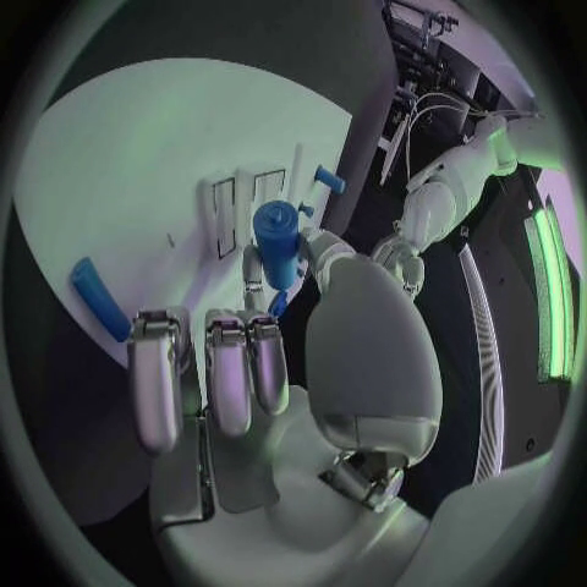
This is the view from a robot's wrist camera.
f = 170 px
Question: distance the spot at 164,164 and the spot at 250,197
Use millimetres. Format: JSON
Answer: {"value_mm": 75}

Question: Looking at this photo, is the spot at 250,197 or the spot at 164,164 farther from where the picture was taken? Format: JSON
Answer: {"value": "spot at 250,197"}

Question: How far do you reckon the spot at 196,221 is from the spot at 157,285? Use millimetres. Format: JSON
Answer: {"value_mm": 49}

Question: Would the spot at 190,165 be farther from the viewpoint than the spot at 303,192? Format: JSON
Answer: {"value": false}

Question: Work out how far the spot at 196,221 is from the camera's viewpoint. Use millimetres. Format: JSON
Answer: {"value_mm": 107}

